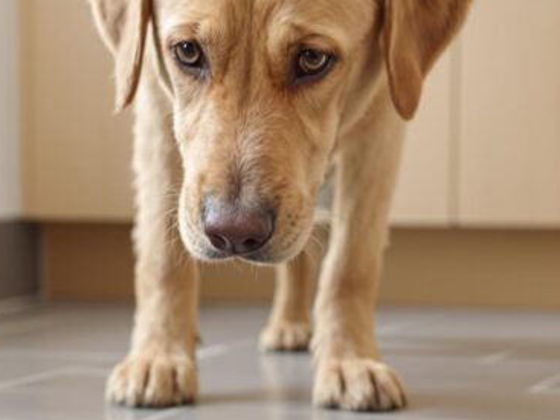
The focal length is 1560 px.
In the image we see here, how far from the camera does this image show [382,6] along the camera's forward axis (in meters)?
2.30

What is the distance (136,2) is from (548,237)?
2.09 metres

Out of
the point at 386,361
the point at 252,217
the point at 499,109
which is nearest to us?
the point at 252,217

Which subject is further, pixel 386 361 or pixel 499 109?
pixel 499 109

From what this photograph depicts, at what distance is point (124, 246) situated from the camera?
4.38 metres

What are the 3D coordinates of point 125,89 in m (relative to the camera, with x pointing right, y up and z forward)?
(-0.23, 0.18, 2.32)

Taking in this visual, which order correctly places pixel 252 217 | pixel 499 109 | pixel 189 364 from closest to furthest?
1. pixel 252 217
2. pixel 189 364
3. pixel 499 109

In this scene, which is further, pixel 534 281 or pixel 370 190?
pixel 534 281

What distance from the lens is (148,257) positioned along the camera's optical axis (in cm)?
253

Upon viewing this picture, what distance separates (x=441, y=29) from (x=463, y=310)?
187 centimetres

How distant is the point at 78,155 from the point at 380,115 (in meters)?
1.81

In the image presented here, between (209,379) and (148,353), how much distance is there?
0.93ft

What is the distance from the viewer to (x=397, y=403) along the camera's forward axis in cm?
239

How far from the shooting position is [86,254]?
443cm

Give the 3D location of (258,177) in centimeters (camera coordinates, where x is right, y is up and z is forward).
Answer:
(-3, 4, 201)

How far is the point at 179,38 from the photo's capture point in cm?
215

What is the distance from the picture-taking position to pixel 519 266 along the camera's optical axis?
4.15 meters

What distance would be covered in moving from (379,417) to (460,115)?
1.75 metres

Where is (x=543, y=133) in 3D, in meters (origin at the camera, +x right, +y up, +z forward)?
(0.65, 0.19, 3.91)

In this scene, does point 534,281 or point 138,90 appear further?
point 534,281

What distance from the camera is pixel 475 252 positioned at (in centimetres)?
418

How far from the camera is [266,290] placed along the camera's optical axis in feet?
14.3

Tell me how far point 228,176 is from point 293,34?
23 centimetres
